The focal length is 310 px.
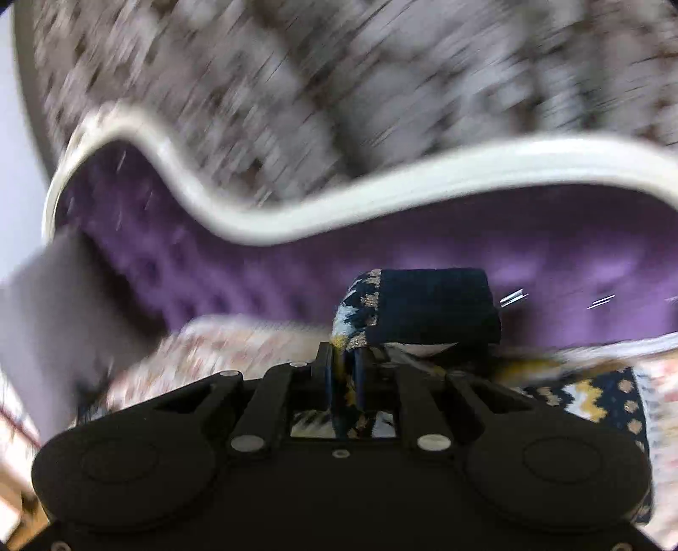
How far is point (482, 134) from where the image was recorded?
0.257 metres

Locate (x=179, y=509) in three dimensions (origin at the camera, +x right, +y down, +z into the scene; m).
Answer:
(-0.026, 0.037, 0.035)

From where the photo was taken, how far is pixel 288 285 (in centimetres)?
44.8

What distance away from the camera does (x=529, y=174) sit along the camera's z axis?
241 mm

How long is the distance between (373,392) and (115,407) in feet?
1.824

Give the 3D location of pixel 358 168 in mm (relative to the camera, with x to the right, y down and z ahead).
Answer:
(20, -131, 371)

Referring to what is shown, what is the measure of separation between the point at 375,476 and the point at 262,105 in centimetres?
39.6

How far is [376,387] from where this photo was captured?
92mm

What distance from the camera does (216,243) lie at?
1.672 feet

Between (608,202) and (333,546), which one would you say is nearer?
(333,546)

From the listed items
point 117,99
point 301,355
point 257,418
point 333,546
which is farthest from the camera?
point 117,99

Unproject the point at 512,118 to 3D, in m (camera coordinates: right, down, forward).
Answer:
(0.156, -0.145, 0.233)

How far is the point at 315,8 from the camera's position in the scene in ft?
0.786

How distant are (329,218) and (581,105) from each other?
0.326 metres

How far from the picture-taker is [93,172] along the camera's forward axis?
501mm

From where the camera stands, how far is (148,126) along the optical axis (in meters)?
0.478

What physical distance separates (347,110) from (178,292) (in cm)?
47.6

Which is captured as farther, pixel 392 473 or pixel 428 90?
pixel 428 90

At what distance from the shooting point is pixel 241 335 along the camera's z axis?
48.6 cm

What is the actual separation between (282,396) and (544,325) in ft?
0.933

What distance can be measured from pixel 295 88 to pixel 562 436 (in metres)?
0.374

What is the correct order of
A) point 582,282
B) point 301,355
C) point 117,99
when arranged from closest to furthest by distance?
point 582,282
point 301,355
point 117,99

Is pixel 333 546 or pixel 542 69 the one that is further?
pixel 542 69
